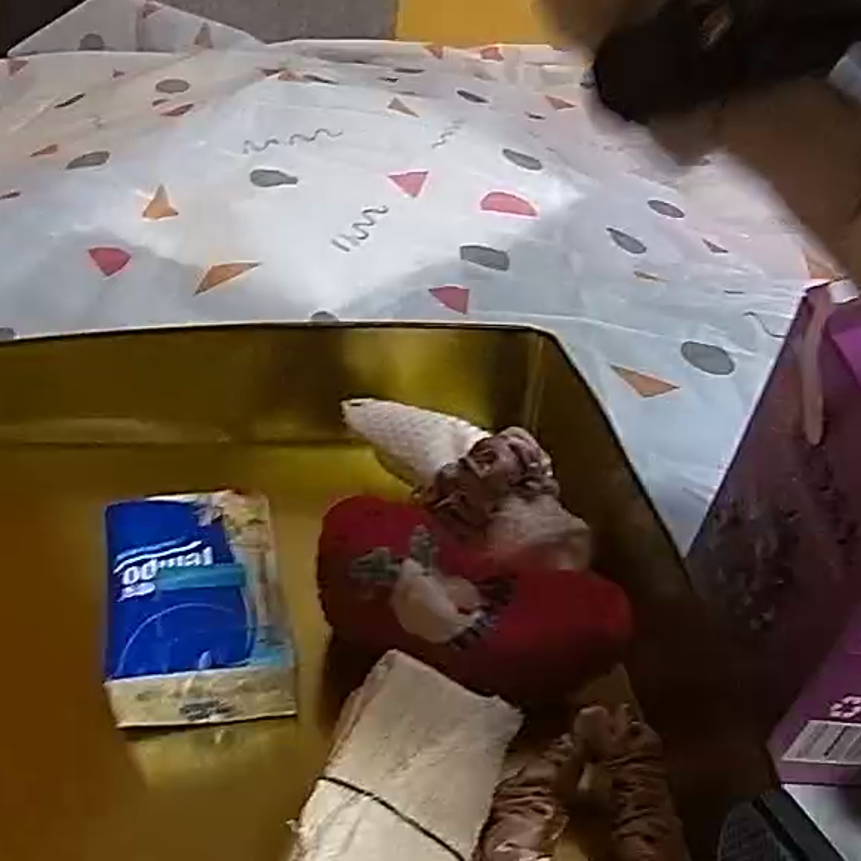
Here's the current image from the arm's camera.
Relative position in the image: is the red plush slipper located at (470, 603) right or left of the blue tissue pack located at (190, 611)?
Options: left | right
right
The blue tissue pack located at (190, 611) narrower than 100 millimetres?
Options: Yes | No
Yes
